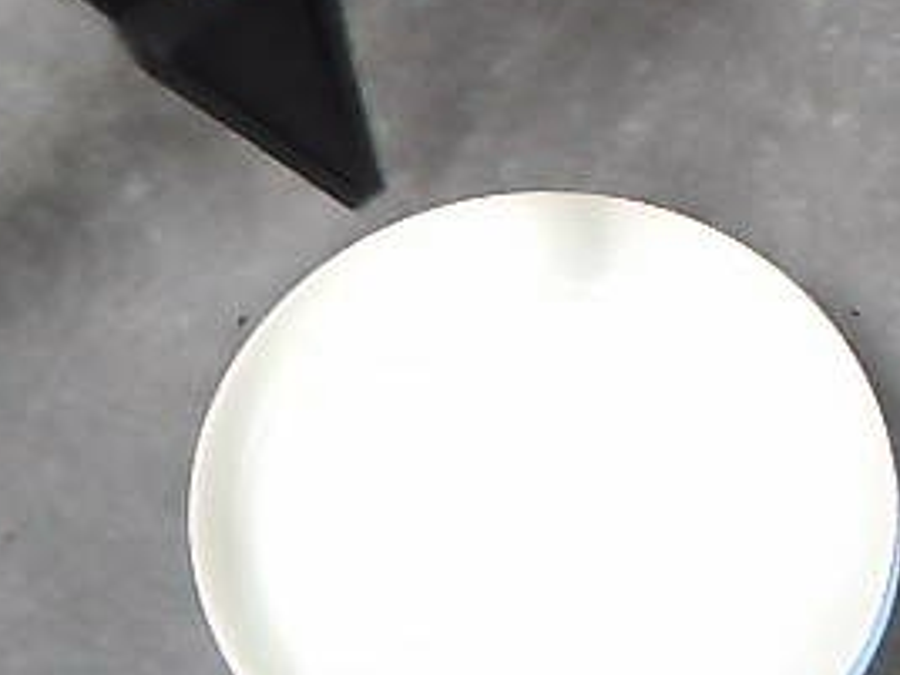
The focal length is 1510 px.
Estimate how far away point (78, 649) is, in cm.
47.3
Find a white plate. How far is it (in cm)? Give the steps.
Location: (542, 495)
Opposite edges: (189, 518), (898, 518)
Size in the image = 898 - 189 = 709 px
Physical size ≈ 20.5 cm
Depth = focal length · physical size / size in the image = 1510 · 20.5 / 709 = 43.7 cm
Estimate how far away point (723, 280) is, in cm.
46.9
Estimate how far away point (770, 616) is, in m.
0.429
